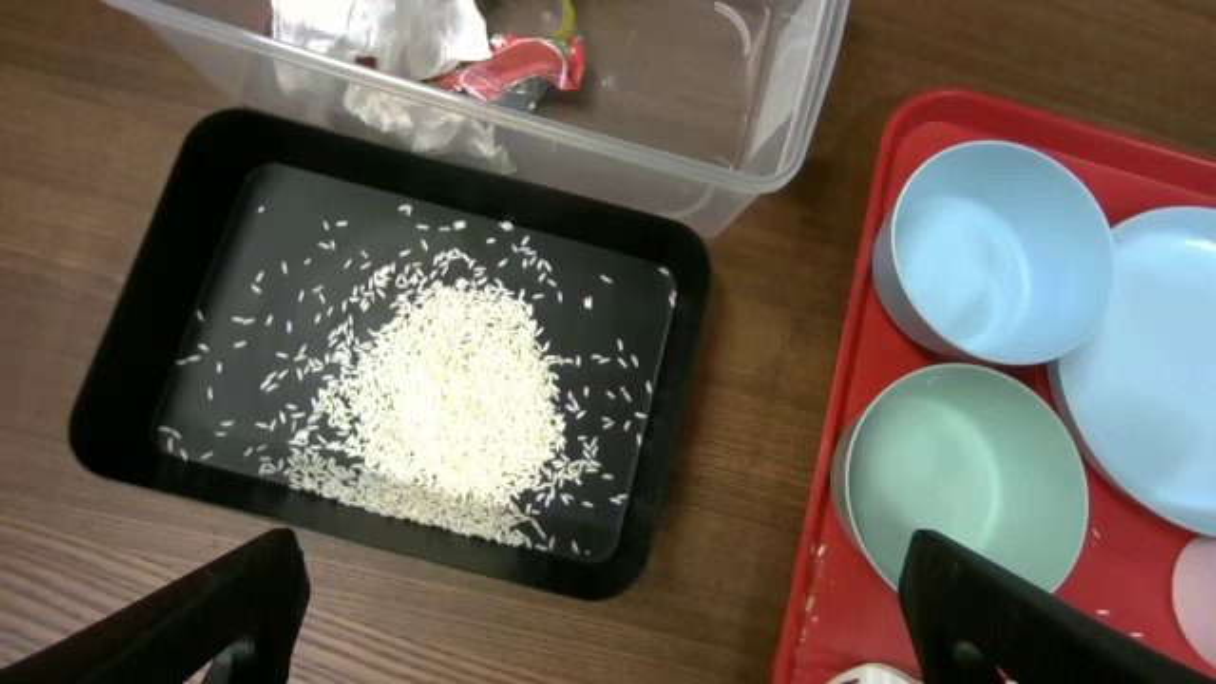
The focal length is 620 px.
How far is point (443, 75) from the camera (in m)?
0.349
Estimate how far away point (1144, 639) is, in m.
0.329
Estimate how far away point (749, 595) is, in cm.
32.2
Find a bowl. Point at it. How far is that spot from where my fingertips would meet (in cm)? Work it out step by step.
Where the fingertips would meet: pixel (603, 562), depth: about 9.5 cm
Bowl: pixel (956, 458), depth: about 33.8 cm
Ahead = object depth - fingertip depth = 33.8 - 9.5 = 24.3 cm
Right of the fingertips: about 19.3 cm
Down from the fingertips: about 3.0 cm
Total distance = sqrt(ahead^2 + right^2 + down^2) = sqrt(24.3^2 + 19.3^2 + 3.0^2) = 31.2 cm
